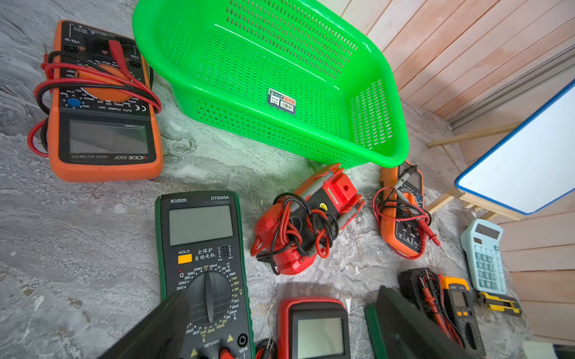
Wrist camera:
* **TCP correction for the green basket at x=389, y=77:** 19.6cm to the right / 8.4cm up.
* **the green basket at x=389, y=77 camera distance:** 36.8cm.
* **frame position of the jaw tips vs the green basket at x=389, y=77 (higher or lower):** Lower.
